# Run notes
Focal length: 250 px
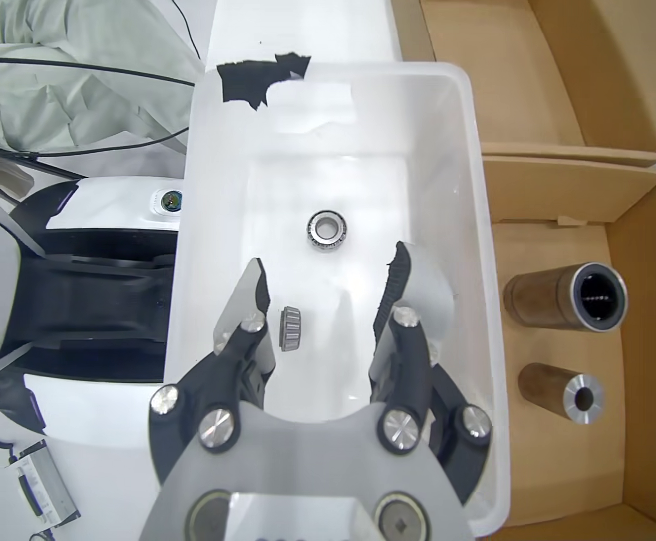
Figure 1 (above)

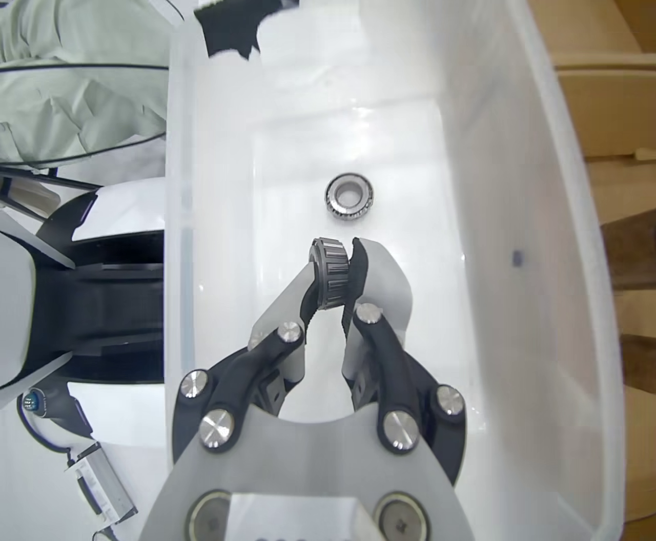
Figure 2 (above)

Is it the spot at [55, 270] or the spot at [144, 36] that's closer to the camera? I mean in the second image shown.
The spot at [144, 36].
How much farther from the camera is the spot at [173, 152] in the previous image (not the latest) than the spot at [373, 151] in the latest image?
26.6 inches.
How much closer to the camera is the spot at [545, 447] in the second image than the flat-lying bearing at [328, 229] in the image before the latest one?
4.8 inches.
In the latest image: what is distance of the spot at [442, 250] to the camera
Roughly 7.5 inches.
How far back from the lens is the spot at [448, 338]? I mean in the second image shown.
Roughly 7.1 inches.
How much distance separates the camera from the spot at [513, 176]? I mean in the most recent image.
Roughly 5.0 inches.
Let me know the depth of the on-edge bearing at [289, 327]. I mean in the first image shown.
Roughly 7.7 inches.
